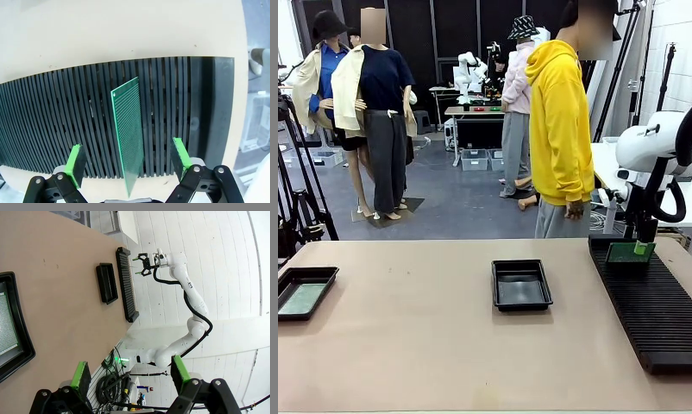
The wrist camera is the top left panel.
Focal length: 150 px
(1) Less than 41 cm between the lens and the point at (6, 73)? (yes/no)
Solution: Yes.
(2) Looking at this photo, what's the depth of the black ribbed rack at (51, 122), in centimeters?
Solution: ~20 cm.
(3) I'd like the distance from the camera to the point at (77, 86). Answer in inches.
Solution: ~7 in.
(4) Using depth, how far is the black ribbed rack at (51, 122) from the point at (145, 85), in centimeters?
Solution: ~15 cm.
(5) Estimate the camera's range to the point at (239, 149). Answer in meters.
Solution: ~1.17 m.
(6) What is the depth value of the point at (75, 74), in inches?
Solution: ~7 in.
